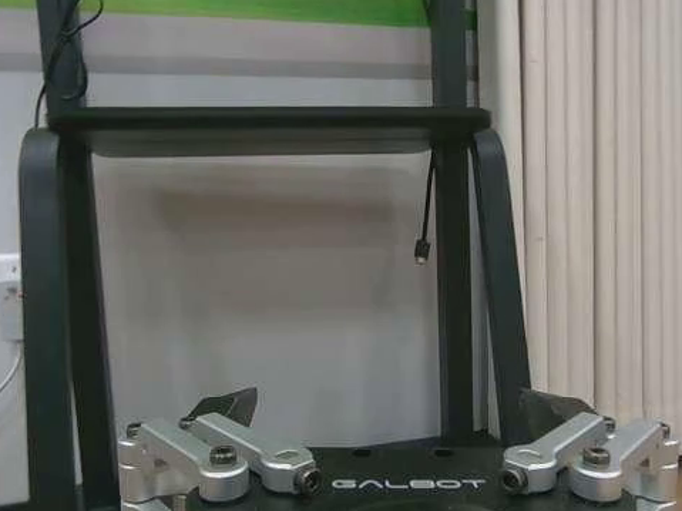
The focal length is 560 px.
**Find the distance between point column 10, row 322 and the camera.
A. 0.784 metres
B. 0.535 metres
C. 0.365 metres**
A

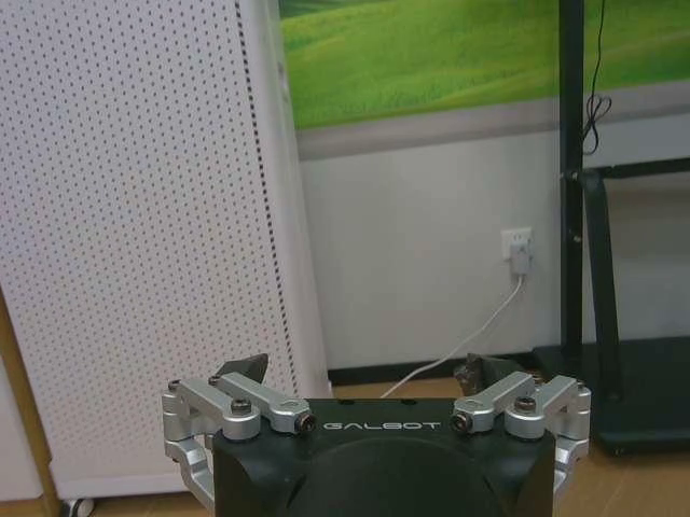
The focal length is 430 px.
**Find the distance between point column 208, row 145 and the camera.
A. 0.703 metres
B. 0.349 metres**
A

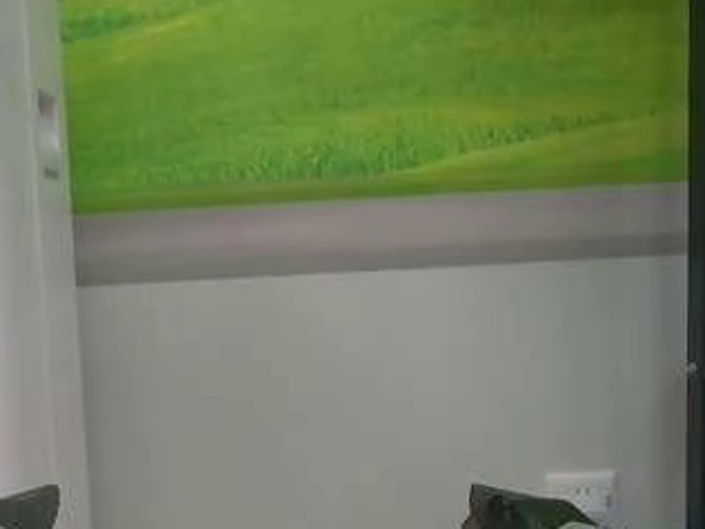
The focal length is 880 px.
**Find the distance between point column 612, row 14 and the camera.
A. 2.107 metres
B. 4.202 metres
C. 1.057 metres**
C

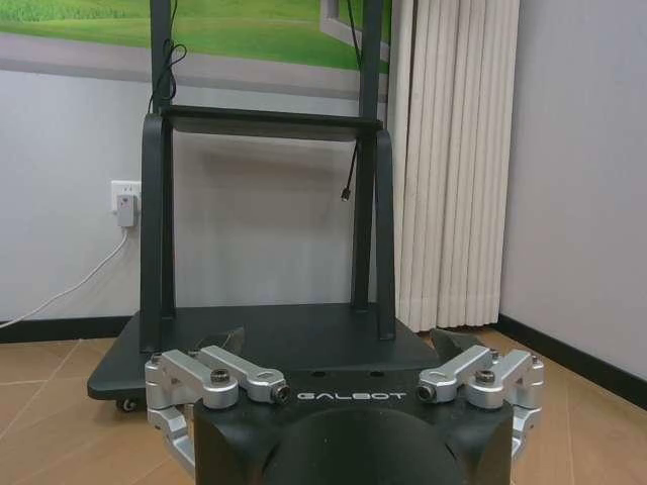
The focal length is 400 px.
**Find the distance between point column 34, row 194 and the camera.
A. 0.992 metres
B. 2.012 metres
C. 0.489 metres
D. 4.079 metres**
A

